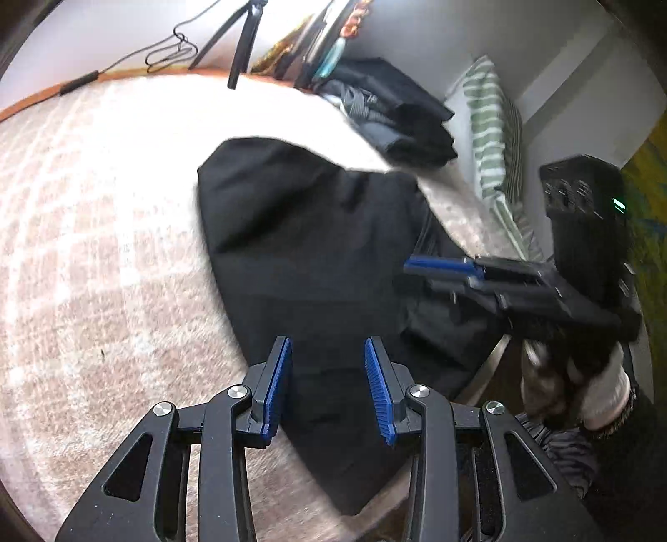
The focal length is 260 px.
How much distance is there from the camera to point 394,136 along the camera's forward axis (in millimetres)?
356

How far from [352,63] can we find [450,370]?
1.863 feet

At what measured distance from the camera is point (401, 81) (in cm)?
40.2

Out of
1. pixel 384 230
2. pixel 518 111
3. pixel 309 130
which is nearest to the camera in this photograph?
pixel 384 230

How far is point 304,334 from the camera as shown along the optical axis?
0.147 m

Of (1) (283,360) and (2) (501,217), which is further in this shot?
(2) (501,217)

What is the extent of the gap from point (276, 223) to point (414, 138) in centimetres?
34.5

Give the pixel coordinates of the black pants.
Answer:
(308,233)

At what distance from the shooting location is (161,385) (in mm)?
101

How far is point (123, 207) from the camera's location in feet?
0.433

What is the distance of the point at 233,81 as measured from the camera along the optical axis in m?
0.288

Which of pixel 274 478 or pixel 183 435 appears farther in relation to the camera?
pixel 274 478

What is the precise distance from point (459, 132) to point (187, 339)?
2.915 feet

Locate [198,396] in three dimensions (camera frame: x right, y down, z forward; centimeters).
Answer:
(-6.8, 6.0, 10.8)

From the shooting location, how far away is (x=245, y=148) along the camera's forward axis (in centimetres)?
16.5

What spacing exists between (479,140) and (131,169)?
889 mm

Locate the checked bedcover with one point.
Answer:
(96,233)

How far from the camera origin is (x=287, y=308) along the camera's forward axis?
5.86 inches

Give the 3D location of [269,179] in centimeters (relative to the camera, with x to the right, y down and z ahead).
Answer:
(-4.3, -7.0, 16.8)
